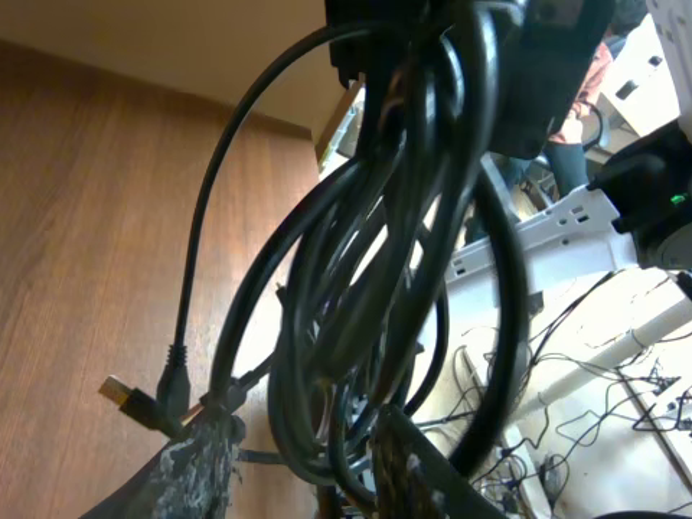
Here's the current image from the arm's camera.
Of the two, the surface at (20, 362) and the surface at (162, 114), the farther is the surface at (162, 114).
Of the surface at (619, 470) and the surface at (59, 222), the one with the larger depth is the surface at (619, 470).
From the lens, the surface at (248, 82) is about 849 mm away.
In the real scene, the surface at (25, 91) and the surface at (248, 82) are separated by 361 mm, point to point.
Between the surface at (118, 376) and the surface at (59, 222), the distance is 218 mm.
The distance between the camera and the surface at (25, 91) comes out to 658 mm.
